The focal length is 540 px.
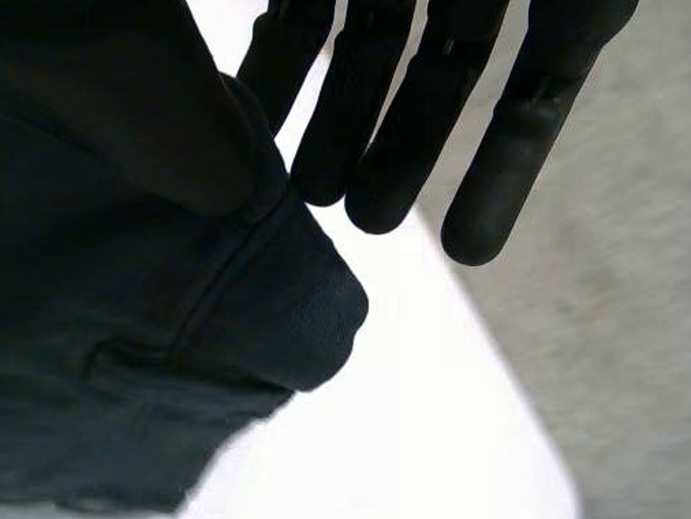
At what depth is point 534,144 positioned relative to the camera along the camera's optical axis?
12.2cm

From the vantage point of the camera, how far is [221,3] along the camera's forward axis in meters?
0.62

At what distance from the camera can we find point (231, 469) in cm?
35.1

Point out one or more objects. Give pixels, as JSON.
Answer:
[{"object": "garment", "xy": [41, 335]}]

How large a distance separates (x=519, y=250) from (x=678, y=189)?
0.18 metres

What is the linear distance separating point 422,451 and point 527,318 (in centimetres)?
28.8

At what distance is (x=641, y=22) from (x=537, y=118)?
1.940 ft

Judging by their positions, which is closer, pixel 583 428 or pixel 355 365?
pixel 355 365

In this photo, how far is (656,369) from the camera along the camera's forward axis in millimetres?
661

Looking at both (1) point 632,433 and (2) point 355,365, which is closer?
(2) point 355,365

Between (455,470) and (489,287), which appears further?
(489,287)

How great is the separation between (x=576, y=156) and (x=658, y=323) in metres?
0.21

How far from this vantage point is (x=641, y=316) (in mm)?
655

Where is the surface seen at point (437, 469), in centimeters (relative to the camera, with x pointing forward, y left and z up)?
(51.6, -8.6, -19.7)

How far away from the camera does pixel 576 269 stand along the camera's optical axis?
0.68 m

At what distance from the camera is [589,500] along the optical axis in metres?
0.73

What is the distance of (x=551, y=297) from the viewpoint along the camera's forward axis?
27.69 inches

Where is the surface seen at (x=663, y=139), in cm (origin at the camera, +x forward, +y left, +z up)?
(60.7, -34.7, 13.1)
